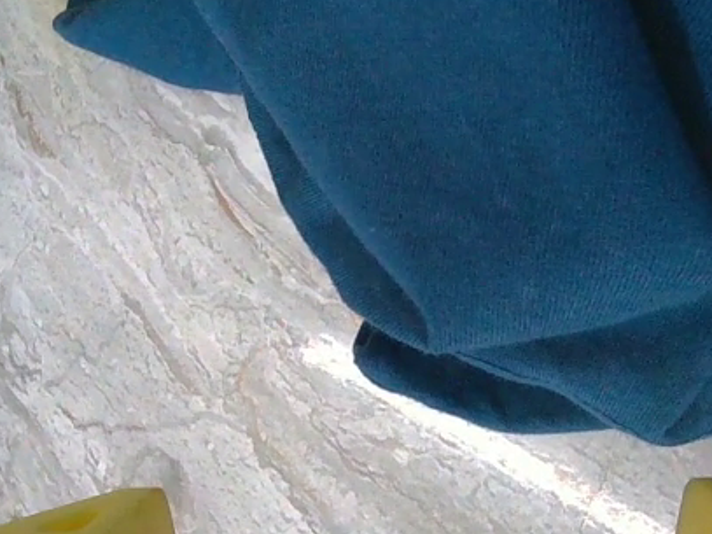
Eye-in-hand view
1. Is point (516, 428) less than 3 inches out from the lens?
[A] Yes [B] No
[B]
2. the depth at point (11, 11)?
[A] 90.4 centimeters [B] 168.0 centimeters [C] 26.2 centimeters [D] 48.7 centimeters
[C]
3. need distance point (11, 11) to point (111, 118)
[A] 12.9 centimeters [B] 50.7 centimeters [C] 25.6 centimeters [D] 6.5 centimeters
[D]
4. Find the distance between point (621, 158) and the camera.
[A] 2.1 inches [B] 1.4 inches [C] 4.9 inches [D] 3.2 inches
[D]
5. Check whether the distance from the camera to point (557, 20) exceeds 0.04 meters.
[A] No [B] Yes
[B]
